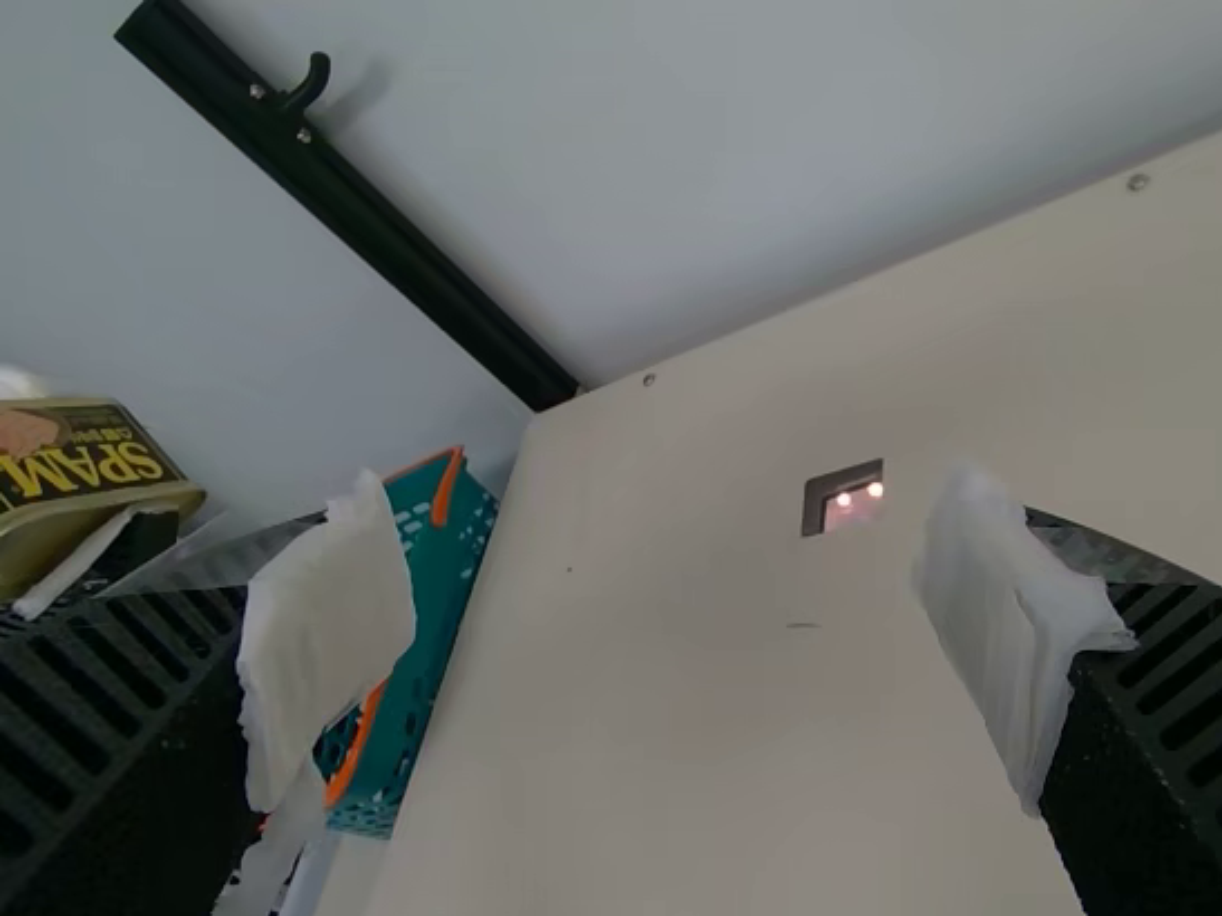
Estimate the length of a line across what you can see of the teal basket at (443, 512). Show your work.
Actual size ~ 36.9 cm
Edge pixels: (352, 831), (454, 449)
Size in pixels = sqrt((454 - 352)**2 + (831 - 449)**2) = 395 px
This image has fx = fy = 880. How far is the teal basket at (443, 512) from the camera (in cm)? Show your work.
Depth = focal length * actual size / size in pixels = 880 * 36.9 / 395 = 82.2 cm
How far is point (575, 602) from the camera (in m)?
0.722
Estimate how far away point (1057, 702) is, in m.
0.089
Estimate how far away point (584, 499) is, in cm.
79.0
